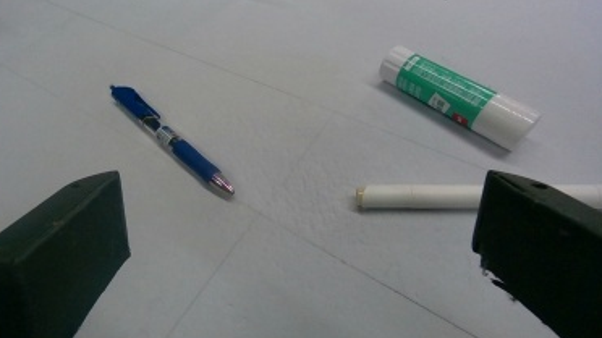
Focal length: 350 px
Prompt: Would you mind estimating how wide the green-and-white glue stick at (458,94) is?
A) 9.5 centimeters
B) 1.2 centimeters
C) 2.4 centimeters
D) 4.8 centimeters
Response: C)

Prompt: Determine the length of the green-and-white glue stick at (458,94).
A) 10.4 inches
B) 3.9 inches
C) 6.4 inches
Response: B)

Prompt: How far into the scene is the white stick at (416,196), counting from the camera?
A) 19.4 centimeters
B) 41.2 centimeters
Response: A)

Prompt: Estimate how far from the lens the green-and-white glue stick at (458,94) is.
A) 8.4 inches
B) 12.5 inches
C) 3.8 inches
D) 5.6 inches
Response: A)

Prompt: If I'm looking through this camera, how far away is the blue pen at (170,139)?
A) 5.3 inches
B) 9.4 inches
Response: B)

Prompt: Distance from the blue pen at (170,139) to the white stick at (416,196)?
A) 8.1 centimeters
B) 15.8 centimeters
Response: B)

